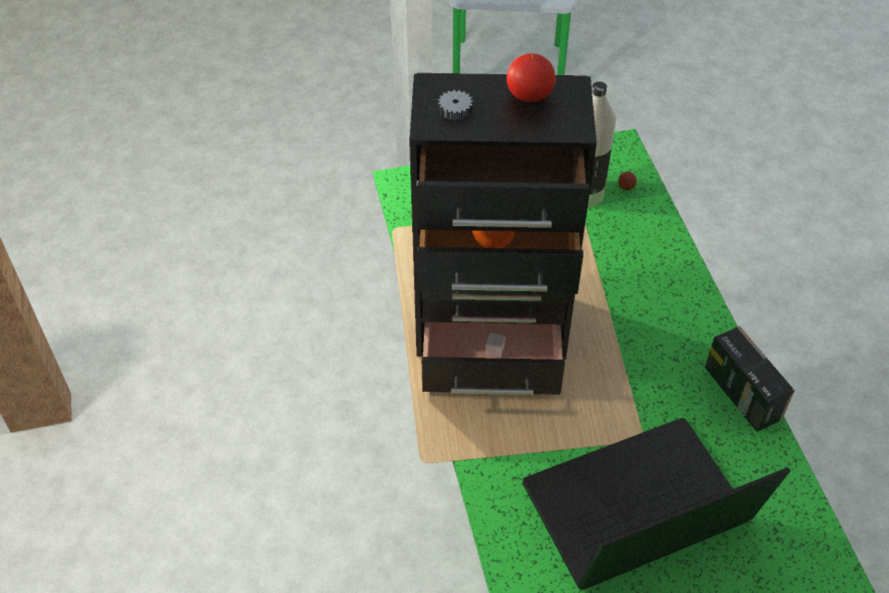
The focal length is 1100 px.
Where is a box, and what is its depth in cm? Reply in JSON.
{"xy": [748, 378], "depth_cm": 205.6}
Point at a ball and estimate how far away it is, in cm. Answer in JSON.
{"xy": [627, 181], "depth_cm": 248.6}
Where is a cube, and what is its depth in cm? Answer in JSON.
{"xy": [494, 345], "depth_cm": 217.5}
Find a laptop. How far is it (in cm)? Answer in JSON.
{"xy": [639, 497], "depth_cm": 199.5}
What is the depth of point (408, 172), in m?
2.554
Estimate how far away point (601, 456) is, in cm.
205.1
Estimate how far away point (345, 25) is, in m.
4.440
